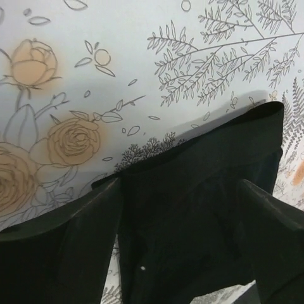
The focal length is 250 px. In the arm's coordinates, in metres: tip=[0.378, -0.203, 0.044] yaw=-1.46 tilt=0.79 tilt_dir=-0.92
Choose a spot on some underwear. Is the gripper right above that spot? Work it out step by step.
Underwear: at (199, 171)
Where the gripper would land: (165, 174)
Error right in the image ≈ 0.028 m
Error up in the image ≈ -0.009 m
Image right, in the arm's axes = (cos(yaw), sin(yaw)) = (cos(-1.46), sin(-1.46)) = (0.111, -0.994)
Image up, in the arm's axes = (-sin(yaw), cos(yaw)) = (0.994, 0.111)
Move = error right · image right + error up · image up = 0.028 · (0.111, -0.994) + (-0.009) · (0.994, 0.111) = (-0.006, -0.029) m
Target = tip + move = (0.378, -0.203) + (-0.006, -0.029) = (0.372, -0.232) m
Length of the move = √((-0.006)² + (-0.029)²) = 0.030 m
Lined up (within 0.02 m)? 0.030 ≥ 0.02, so no
